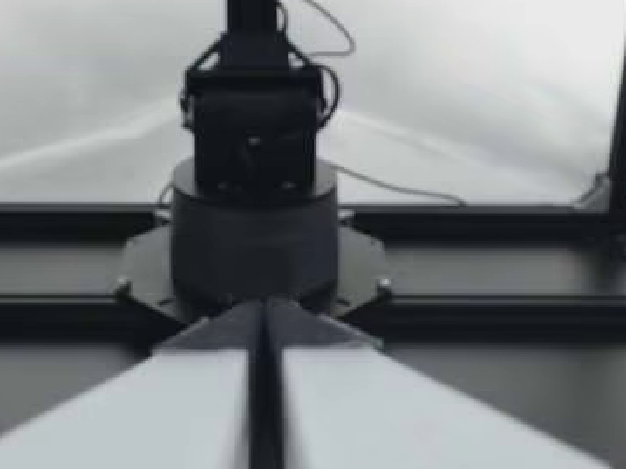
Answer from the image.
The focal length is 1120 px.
* **the surface at (267, 227) ↔ the surface at (93, 126) distance:** 309 mm
* **measured distance the surface at (612, 349) to the surface at (206, 260):** 287 mm
* **depth of the surface at (14, 199):** 990 mm
* **the surface at (267, 227)/the surface at (368, 115) farther from lens:** the surface at (368, 115)
* **camera proximity the surface at (93, 126) vs the surface at (206, 260):** the surface at (206, 260)
* **viewer distance to the surface at (307, 278):** 784 mm
* **the surface at (612, 349) z distance from camera:** 772 mm
* **the surface at (14, 199) → the surface at (307, 278) length:** 339 mm
